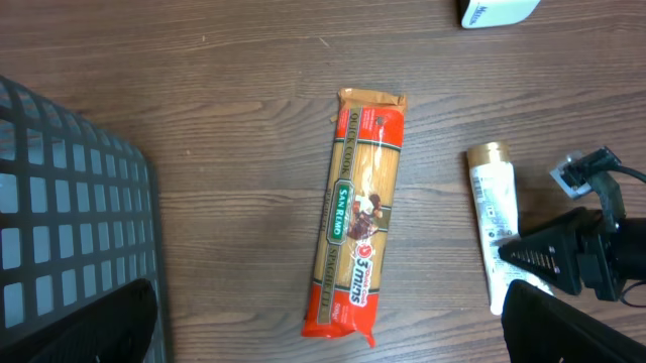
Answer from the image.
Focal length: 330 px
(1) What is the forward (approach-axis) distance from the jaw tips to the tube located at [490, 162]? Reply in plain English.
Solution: Counting only the direction the gripper points, the tube located at [490, 162] is ahead of the jaw tips by 11.4 in.
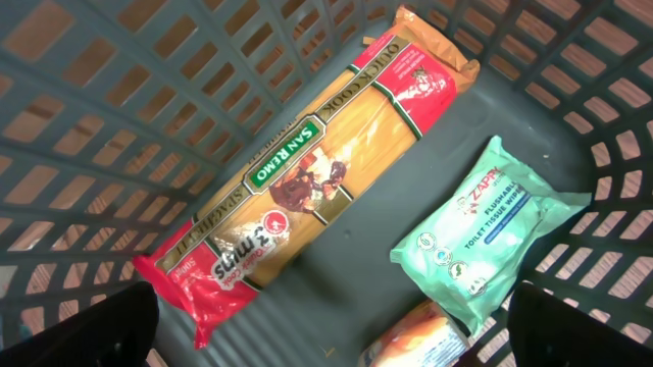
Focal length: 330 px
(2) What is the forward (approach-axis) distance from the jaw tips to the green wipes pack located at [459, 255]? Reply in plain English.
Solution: Counting only the direction the gripper points, the green wipes pack located at [459, 255] is ahead of the jaw tips by 4.9 in.
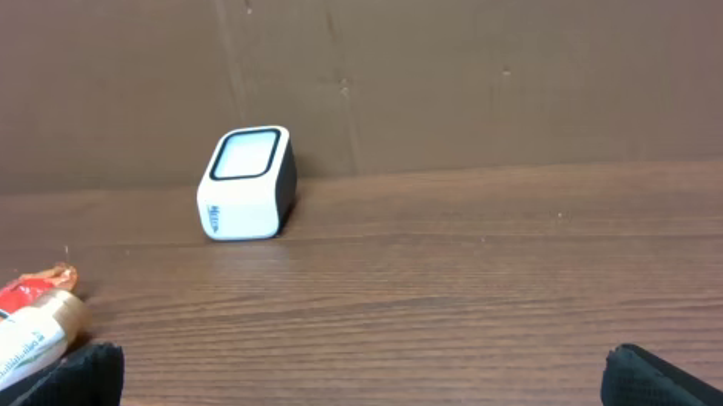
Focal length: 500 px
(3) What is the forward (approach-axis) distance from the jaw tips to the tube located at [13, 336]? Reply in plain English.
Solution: Counting only the direction the gripper points, the tube located at [13, 336] is ahead of the jaw tips by 8.5 in.
